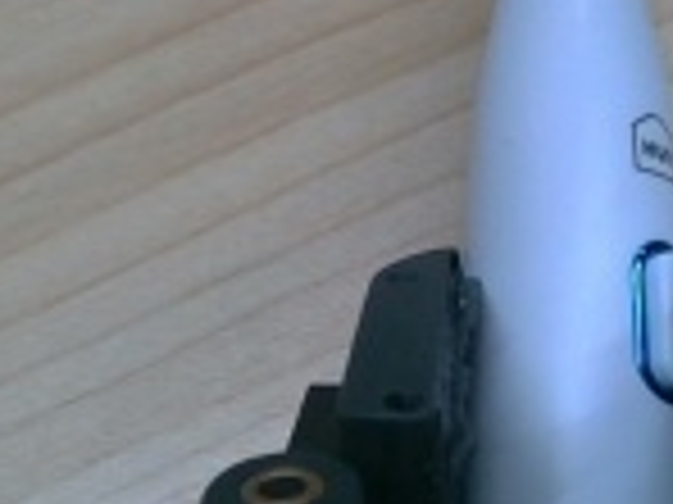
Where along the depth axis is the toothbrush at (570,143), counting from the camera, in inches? 3.6 inches
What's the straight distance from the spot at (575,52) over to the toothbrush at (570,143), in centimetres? 1.0 centimetres
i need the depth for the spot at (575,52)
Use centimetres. 9.4 centimetres
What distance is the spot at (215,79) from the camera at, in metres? 0.147 metres
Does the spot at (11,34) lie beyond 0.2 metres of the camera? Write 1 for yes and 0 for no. 0
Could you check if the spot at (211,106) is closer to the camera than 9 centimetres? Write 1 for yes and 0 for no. 0
